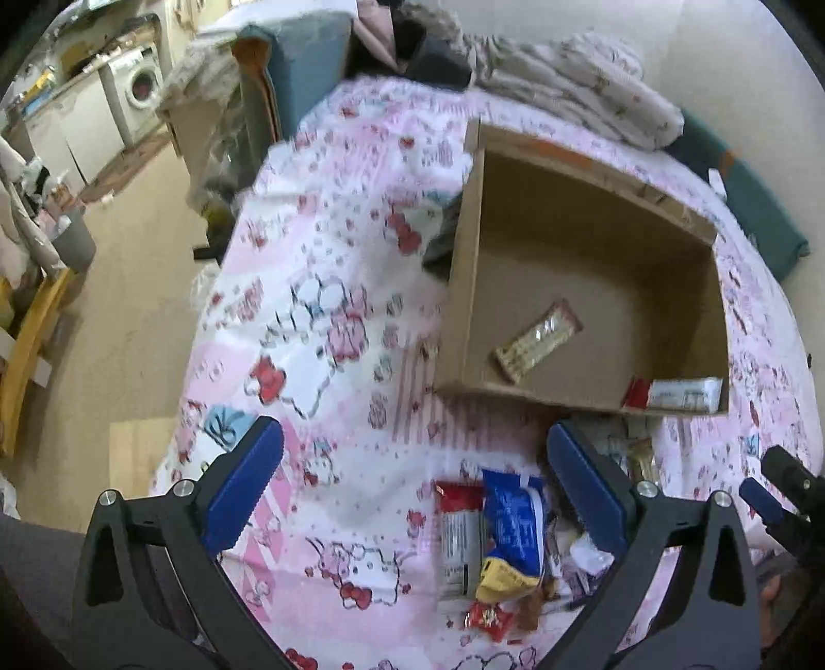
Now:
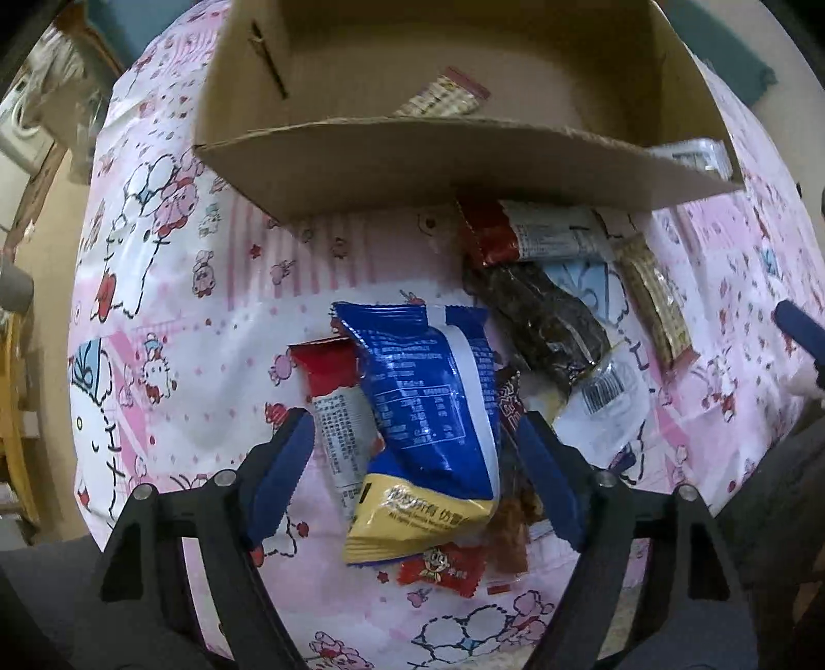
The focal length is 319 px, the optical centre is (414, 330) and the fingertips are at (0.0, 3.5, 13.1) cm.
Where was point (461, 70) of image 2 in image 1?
[570, 303]
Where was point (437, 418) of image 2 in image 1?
[523, 535]
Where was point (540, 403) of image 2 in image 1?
[564, 535]
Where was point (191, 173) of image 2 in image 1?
[359, 312]
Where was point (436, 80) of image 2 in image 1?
[554, 311]
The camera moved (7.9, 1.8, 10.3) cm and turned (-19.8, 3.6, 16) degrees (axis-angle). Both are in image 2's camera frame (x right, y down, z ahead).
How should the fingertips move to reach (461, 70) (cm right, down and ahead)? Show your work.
Match in image 1: (570, 303)
Lens distortion: too large to triangulate
Depth by eye: about 17.0 cm
Right of the camera: about 3.4 cm
Down from the camera: about -18.6 cm
From the fingertips = (right, down, depth) - fingertips = (3.4, -18.6, 17.0) - (0.0, 3.5, 13.1) = (3.4, -22.1, 3.9) cm
Is that point where the fingertips would close? no
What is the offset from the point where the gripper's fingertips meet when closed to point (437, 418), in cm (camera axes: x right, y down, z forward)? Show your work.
Match in image 1: (523, 535)
Lens distortion: too large to triangulate
Depth by eye: about 10.4 cm
Right of the camera = (x - centre x) * depth / focal length = (437 - 414) * 10.4 / 319 = 0.7 cm
Down from the camera = (y - centre y) * depth / focal length = (418 - 330) * 10.4 / 319 = 2.9 cm
From the fingertips = (right, down, depth) - fingertips = (0.7, 2.9, 10.4) - (0.0, 3.5, 13.1) = (0.7, -0.6, -2.7) cm
Is that point where the fingertips would close? maybe
